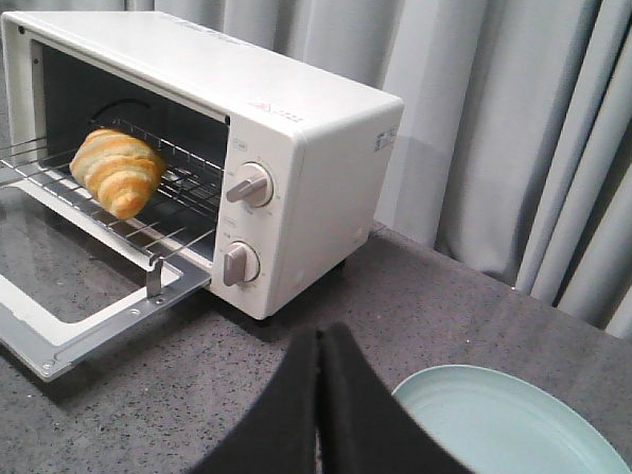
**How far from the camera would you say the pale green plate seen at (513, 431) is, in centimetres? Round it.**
about 44 cm

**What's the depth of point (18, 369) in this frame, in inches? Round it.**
about 16 in

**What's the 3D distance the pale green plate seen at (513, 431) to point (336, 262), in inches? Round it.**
about 9 in

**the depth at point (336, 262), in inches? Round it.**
about 22 in

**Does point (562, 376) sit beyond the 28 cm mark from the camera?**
yes

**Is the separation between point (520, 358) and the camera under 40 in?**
yes

